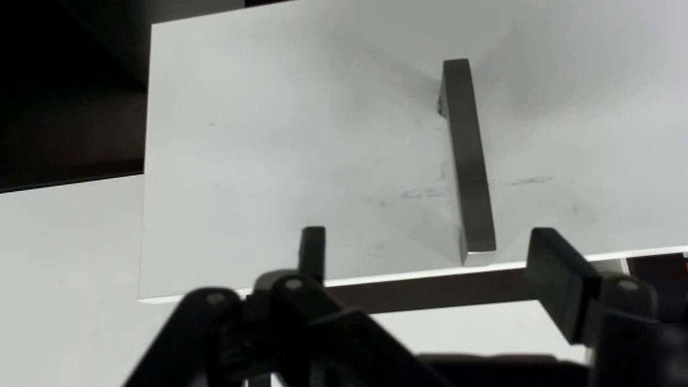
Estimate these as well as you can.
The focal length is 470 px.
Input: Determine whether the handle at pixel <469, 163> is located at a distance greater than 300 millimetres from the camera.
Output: No.
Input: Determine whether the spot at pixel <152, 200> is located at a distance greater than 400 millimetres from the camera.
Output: No.
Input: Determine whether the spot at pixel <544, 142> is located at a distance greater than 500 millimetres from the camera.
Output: No.
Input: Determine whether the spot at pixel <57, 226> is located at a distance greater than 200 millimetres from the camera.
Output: Yes.
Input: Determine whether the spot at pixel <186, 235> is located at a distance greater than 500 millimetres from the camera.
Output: No.
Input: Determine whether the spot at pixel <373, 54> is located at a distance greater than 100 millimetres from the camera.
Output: Yes.
